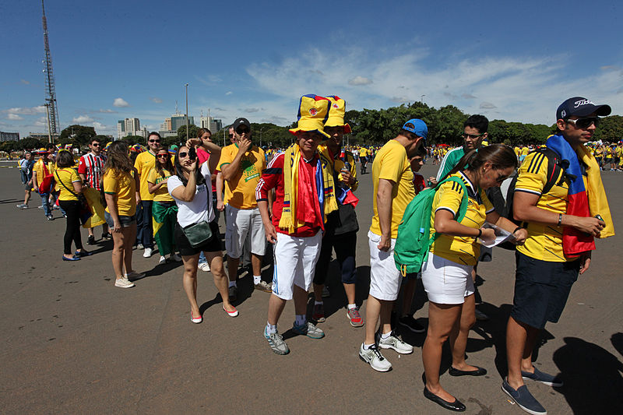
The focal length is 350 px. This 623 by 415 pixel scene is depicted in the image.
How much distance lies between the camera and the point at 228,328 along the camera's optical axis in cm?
371

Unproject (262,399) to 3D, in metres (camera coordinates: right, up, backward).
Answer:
(-0.37, -1.43, -2.64)

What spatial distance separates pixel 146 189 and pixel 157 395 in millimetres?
4298

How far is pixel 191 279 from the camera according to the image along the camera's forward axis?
3.79 m

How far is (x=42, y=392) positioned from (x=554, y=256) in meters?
3.92

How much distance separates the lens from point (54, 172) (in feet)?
20.0

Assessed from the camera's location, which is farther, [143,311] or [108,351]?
[143,311]

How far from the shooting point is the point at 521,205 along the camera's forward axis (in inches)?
98.2

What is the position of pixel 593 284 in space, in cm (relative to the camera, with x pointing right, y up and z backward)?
(373, -102, -469)

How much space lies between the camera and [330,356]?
3.21m

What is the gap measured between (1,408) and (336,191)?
3.19 metres

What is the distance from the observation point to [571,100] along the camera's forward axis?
8.23ft

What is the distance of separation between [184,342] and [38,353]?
128 cm

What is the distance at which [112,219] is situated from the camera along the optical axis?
4750 millimetres

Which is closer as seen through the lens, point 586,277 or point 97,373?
point 97,373

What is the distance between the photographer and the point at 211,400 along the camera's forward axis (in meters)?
2.63

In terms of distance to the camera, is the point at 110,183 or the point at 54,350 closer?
the point at 54,350

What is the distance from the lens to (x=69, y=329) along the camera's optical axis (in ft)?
12.1

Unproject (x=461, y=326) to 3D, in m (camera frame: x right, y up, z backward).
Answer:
(1.16, -0.92, -2.74)

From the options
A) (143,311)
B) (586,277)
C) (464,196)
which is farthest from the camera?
(586,277)

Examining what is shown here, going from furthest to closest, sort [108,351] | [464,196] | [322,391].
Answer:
[108,351]
[322,391]
[464,196]

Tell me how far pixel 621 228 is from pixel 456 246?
786 cm

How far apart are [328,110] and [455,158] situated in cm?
156
